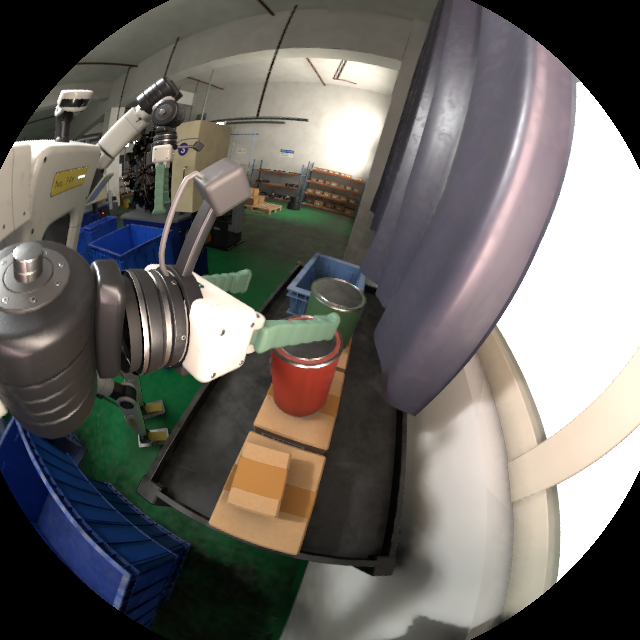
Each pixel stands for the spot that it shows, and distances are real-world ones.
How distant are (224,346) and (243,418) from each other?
31.3 cm

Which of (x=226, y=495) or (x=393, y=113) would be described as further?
(x=393, y=113)

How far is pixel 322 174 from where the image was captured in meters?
5.930

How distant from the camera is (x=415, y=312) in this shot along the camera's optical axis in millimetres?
256

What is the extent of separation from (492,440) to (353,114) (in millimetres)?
7910

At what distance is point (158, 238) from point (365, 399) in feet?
5.740

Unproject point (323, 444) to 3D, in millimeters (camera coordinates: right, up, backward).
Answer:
(5, -187, -283)

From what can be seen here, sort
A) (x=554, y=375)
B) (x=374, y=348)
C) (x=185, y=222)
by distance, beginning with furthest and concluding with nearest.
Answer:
1. (x=554, y=375)
2. (x=185, y=222)
3. (x=374, y=348)

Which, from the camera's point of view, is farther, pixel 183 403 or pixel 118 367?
pixel 183 403

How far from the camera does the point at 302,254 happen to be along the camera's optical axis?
3220 millimetres

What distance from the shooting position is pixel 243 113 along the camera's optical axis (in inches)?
188.14

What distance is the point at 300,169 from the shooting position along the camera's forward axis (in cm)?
594.9

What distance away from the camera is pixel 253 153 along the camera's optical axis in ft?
18.979

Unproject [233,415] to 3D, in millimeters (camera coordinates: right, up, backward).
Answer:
(-165, -183, -357)

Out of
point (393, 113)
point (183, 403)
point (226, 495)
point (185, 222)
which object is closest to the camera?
point (226, 495)

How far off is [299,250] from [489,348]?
3.281 metres

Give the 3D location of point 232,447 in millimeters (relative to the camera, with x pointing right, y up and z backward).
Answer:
(-155, -226, -309)

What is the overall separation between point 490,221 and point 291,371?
0.846 ft

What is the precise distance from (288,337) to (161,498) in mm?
334

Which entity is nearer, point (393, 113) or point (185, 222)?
point (185, 222)

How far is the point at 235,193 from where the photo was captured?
0.092 m

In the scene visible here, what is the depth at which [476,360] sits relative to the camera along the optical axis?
1.183ft

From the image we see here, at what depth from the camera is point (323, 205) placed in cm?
629.7
